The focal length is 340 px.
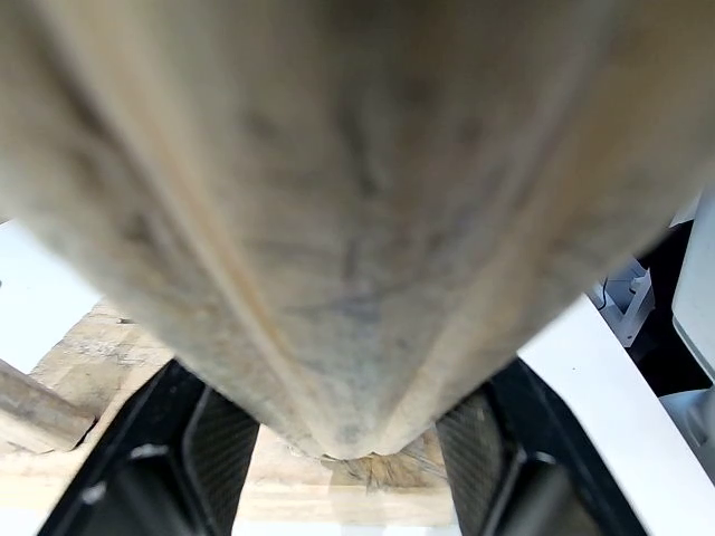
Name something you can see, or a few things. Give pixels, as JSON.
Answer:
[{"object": "leg", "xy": [334, 225]}]

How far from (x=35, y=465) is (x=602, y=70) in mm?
222

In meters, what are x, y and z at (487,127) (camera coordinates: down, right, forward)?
(-0.016, 0.013, 0.034)

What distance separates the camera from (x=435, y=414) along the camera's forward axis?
0.072m

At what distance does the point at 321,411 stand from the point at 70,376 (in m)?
0.192

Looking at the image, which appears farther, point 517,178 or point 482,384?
point 482,384

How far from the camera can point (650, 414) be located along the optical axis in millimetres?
193

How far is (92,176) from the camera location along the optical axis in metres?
0.037

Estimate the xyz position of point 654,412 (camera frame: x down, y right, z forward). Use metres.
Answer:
(0.073, 0.170, 0.195)

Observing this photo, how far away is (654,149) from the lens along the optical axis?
0.116 feet

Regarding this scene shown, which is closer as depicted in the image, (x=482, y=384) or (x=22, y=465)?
(x=482, y=384)

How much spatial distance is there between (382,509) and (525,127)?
13.4cm

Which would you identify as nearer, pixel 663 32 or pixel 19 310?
pixel 663 32

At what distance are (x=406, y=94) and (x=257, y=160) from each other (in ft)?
0.054

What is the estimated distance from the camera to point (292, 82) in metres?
0.032

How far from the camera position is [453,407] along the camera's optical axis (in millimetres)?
71

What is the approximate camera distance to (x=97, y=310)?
0.244 meters

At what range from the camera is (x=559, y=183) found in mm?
38
